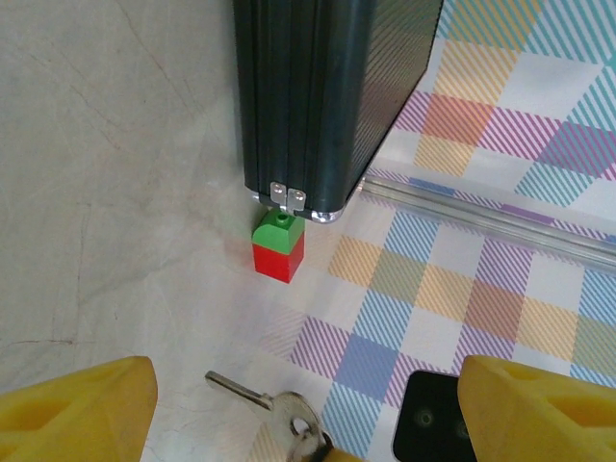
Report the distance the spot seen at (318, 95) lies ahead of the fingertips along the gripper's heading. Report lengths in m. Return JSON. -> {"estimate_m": 0.116}
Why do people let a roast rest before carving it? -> Resting helps the meat hold on to its juices, so less runs out when it is cut.
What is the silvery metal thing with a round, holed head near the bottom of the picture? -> It looks like a key.
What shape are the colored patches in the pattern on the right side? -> They are squares or rectangles arranged in a checked pattern.
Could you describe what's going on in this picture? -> A camera between two yellow gripper fingers looks at a surface that is part plain grey-beige and part colorful checks. A tall black object with metal trim stands near a small stack of red and green toy bricks. A key and part of a flat black item are visible near the bottom.
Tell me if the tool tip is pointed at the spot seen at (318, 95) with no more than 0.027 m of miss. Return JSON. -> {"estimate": false}
